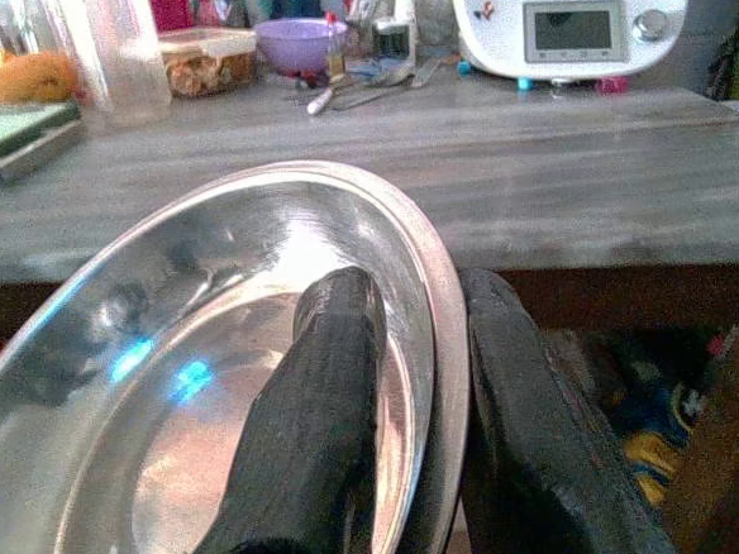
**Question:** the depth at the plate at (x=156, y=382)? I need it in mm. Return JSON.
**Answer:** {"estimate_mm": 169}

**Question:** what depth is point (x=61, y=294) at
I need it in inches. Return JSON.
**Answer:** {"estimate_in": 6.3}

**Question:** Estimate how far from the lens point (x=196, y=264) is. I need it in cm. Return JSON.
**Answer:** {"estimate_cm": 16.8}

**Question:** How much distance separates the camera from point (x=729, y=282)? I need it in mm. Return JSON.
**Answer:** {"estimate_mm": 328}

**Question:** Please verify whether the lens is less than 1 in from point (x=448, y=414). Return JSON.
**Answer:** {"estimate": false}

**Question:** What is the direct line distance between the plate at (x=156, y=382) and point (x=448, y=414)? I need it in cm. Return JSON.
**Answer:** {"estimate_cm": 12.7}

